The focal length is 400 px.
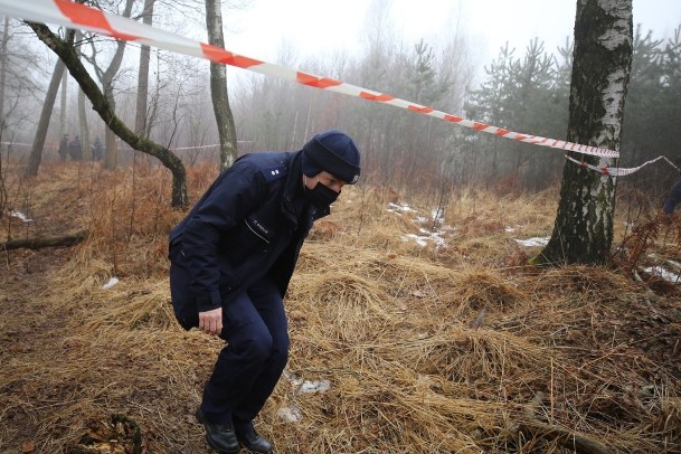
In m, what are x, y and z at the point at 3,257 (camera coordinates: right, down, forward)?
(-4.26, 0.38, 4.51)

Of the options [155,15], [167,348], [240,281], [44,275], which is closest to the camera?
[240,281]

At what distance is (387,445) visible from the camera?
233 centimetres

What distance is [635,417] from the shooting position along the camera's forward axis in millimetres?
2481

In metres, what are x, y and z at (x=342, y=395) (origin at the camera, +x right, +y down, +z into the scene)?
(0.01, 1.16, 2.71)

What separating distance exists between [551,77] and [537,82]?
0.48 metres

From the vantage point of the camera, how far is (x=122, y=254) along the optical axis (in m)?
4.69

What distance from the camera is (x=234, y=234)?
1.97 meters

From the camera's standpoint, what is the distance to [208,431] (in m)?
2.05

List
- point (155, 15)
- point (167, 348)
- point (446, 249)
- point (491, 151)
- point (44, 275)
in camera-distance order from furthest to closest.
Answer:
point (491, 151)
point (155, 15)
point (446, 249)
point (44, 275)
point (167, 348)

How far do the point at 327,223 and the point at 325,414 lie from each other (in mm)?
4450

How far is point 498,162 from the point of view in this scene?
1718cm

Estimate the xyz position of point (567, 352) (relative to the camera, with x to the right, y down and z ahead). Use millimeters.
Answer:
(1617, 920, 3085)

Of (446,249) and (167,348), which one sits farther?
(446,249)

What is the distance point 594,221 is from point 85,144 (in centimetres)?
1588

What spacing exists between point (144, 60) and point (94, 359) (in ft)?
36.0

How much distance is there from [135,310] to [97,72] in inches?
429

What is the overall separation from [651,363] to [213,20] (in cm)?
663

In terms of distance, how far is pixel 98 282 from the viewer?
4103 mm

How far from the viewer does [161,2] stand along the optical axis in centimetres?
1065

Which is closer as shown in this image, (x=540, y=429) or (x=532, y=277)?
(x=540, y=429)

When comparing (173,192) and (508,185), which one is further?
(508,185)

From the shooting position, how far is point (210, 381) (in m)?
2.00
